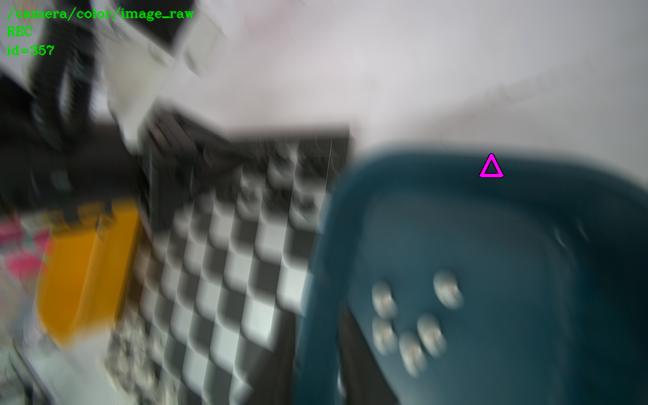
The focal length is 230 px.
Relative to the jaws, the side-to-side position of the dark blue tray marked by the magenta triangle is 98mm to the right.
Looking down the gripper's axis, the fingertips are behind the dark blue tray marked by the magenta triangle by 54mm.
